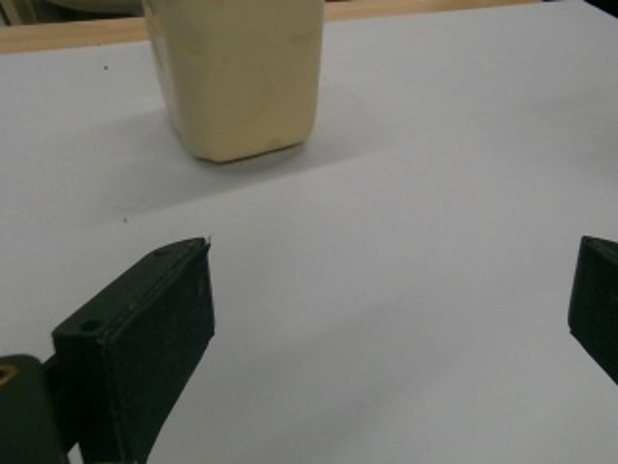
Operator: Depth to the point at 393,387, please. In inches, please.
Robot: 6.8in
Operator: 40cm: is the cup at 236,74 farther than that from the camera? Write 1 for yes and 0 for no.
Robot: 0
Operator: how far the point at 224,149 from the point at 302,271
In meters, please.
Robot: 0.088m
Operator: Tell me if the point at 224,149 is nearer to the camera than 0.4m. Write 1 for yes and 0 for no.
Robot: 1
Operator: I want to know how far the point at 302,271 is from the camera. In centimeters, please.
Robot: 21.2cm
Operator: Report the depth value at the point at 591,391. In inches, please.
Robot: 6.9in
